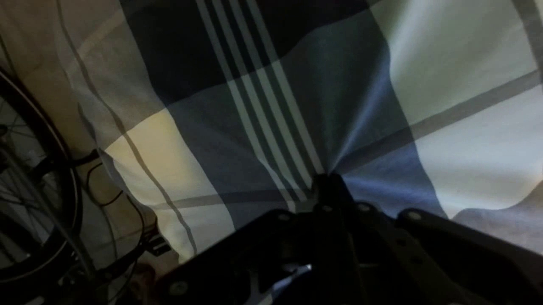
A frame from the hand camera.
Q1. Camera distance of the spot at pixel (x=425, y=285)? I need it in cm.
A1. Around 7.7 centimetres

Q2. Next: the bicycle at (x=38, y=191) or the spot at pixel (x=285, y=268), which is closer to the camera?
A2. The spot at pixel (x=285, y=268)

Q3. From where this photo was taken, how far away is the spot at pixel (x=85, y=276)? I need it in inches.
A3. Around 31.6 inches

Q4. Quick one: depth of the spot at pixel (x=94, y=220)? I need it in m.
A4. Around 1.088 metres

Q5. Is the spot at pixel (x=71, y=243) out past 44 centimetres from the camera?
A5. Yes

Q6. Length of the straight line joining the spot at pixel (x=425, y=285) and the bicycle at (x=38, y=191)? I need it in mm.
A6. Around 890 millimetres

